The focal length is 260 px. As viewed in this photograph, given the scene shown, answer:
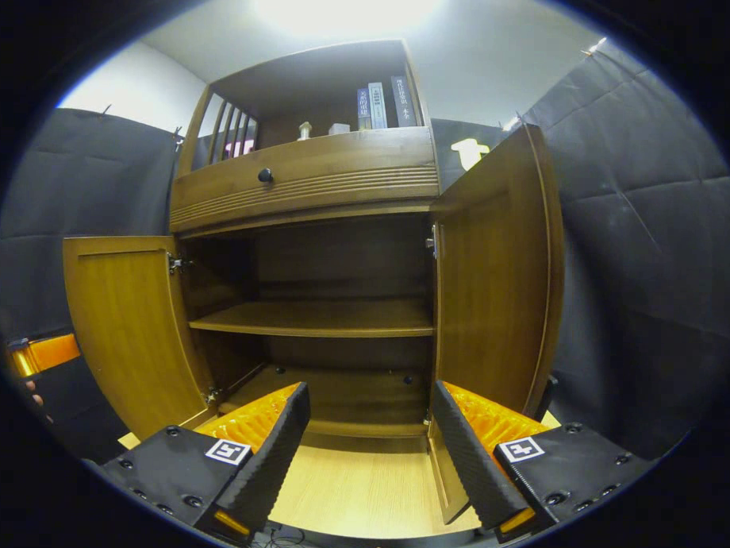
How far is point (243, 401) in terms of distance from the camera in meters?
0.585

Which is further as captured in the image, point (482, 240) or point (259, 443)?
point (482, 240)

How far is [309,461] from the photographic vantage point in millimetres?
441

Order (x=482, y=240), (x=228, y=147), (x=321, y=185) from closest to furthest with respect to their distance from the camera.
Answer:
(x=482, y=240)
(x=321, y=185)
(x=228, y=147)

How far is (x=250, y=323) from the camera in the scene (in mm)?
506

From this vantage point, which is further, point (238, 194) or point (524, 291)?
point (238, 194)

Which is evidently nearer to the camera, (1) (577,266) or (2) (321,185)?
(2) (321,185)

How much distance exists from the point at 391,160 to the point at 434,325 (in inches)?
12.39

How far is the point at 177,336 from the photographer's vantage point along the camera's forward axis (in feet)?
1.532

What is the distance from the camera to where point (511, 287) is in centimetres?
14.6

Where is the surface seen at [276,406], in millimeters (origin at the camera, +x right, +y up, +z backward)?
(-47, -78, -111)

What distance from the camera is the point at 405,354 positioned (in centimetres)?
79.3

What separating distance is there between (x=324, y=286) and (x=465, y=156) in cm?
100.9

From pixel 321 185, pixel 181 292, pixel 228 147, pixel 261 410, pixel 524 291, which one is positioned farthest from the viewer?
pixel 228 147

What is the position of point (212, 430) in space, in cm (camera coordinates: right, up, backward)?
(-7.0, -7.9, -7.9)

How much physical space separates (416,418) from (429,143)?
65.1 centimetres

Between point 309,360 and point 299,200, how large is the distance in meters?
0.669

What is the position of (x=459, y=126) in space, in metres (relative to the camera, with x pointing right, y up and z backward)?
(0.516, 0.928, -1.117)

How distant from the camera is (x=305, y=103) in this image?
0.686 m

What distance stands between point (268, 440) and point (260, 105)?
3.295 feet

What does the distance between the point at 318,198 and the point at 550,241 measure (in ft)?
1.175

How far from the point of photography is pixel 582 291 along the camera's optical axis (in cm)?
68.2

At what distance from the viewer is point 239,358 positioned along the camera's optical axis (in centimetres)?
69.9
